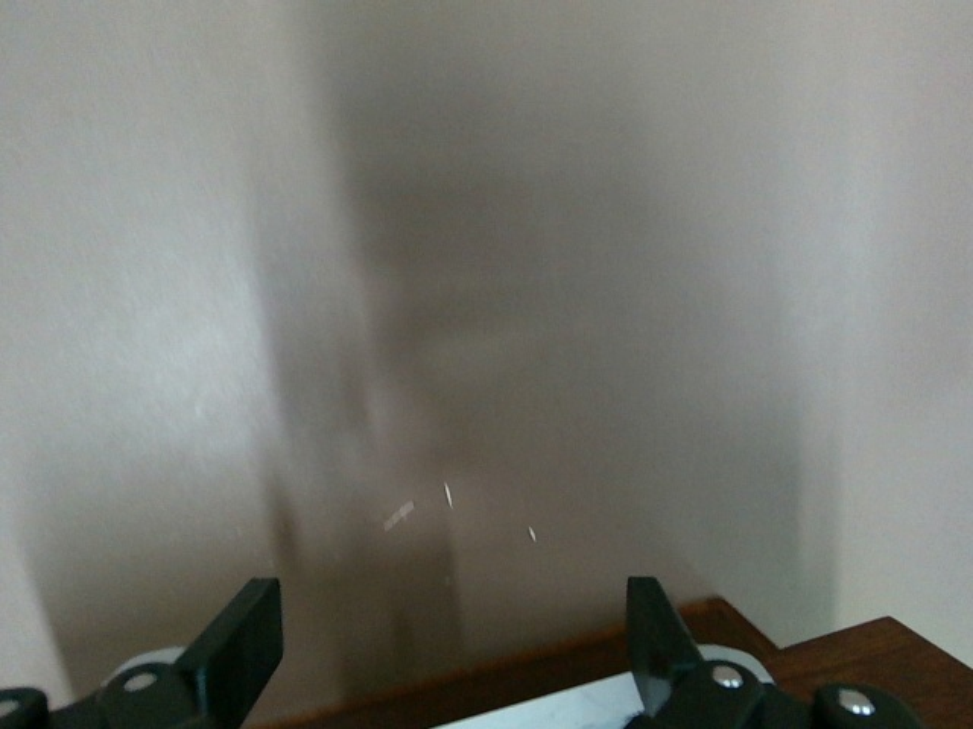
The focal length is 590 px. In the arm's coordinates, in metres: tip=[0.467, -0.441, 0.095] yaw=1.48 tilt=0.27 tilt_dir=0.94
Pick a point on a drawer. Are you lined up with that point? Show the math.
Drawer: at (608, 669)
Spot straight below the gripper: (414, 459)
Error right in the image ≈ 0.083 m
Error up in the image ≈ -0.103 m
Image right, in the arm's axes = (cos(yaw), sin(yaw)) = (cos(1.48), sin(1.48)) = (0.091, 0.996)
Image up, in the arm's axes = (-sin(yaw), cos(yaw)) = (-0.996, 0.091)
Move = error right × image right + error up × image up = 0.083 × (0.091, 0.996) + (-0.103) × (-0.996, 0.091) = (0.110, 0.073) m
Target = tip + move = (0.467, -0.441) + (0.110, 0.073) = (0.577, -0.368) m
Length of the move = √(0.110² + 0.073²) = 0.132 m
Lined up (within 0.02 m)? 0.132 ≥ 0.02, so no
